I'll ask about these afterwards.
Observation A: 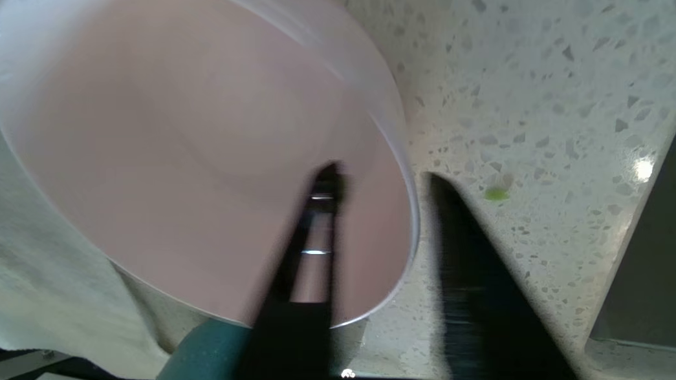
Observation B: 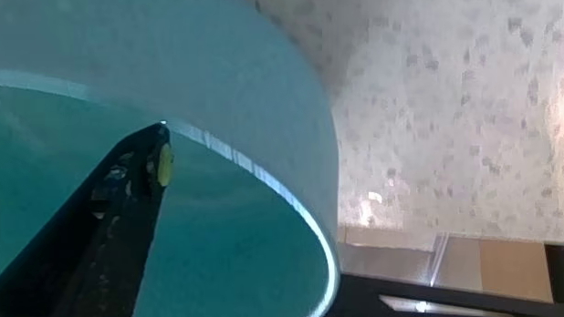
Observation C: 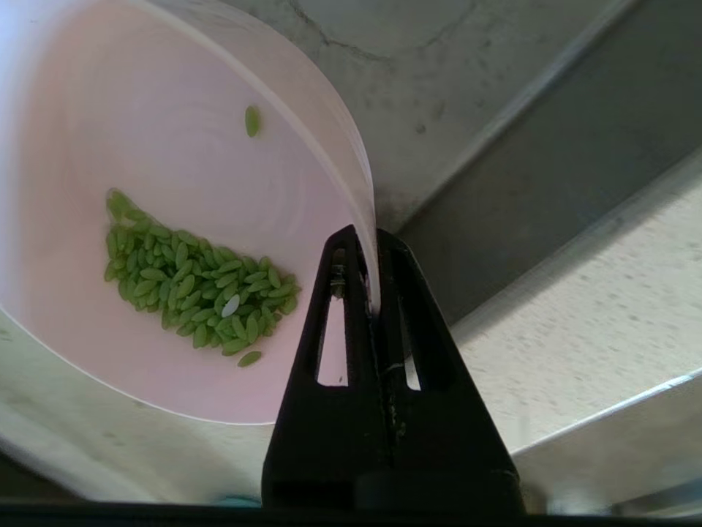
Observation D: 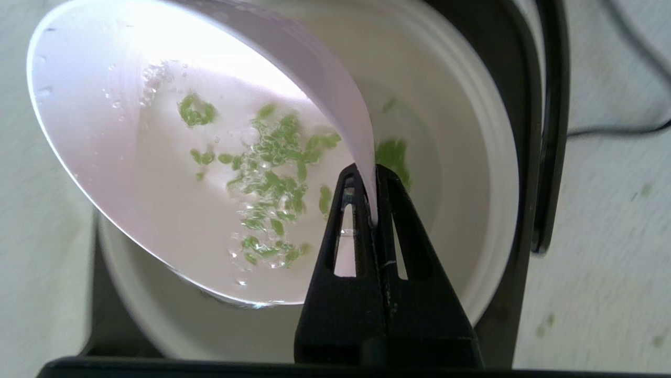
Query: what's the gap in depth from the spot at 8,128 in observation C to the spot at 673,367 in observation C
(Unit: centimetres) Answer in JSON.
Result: {"answer_cm": 13.3}
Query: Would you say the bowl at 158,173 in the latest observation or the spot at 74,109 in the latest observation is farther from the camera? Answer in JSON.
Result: {"answer": "bowl at 158,173 in the latest observation"}
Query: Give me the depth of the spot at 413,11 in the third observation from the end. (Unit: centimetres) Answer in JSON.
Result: {"answer_cm": 14.8}
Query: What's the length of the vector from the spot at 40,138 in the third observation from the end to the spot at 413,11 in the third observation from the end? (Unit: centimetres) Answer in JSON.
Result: {"answer_cm": 11.5}
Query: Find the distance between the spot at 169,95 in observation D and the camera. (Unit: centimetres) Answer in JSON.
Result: {"answer_cm": 14.7}
